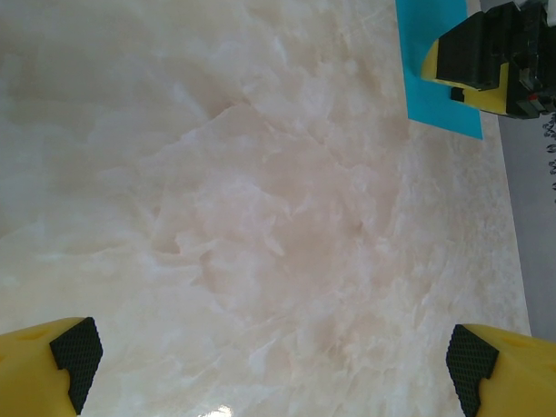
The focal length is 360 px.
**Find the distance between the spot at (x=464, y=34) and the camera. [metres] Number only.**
0.305

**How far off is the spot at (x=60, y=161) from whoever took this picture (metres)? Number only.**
0.145

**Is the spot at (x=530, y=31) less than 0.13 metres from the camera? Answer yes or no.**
No

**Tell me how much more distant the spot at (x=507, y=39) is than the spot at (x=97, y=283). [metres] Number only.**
0.141

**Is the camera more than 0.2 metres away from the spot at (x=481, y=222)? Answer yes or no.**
Yes

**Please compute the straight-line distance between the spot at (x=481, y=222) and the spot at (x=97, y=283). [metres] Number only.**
0.443

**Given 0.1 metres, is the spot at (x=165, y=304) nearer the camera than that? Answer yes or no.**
No

